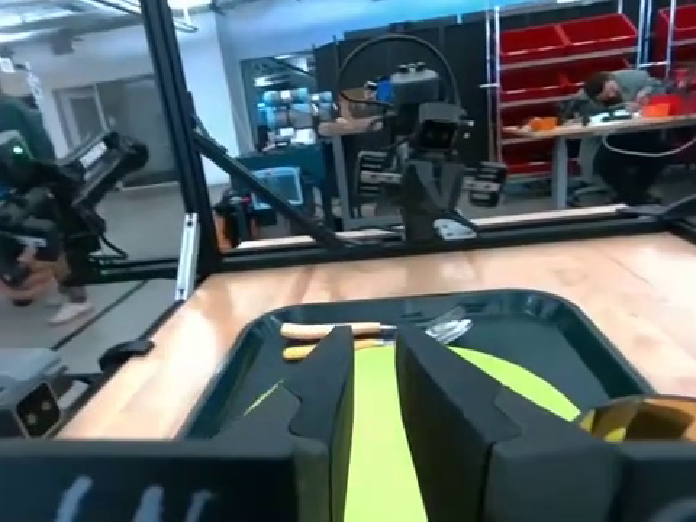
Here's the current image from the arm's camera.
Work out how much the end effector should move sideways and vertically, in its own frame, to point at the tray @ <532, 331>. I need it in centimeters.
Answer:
19.1 cm right; 16.8 cm down
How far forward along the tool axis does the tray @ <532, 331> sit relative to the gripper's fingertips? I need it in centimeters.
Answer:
31.0 cm
